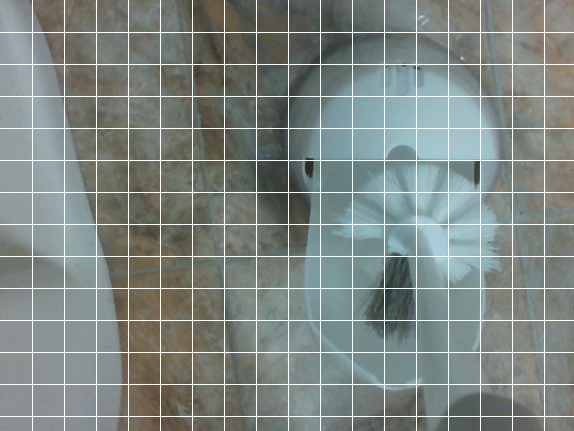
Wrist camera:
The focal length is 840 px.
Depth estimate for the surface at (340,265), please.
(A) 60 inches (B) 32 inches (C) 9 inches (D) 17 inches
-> D
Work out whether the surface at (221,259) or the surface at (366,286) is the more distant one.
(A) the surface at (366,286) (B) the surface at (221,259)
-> B
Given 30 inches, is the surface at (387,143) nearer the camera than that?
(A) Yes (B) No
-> A
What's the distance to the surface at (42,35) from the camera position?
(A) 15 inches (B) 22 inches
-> B
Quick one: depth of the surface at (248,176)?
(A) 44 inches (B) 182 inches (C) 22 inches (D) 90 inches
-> C
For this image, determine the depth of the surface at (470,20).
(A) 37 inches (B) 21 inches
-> B
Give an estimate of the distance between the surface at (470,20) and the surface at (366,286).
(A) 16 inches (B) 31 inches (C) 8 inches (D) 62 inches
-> C
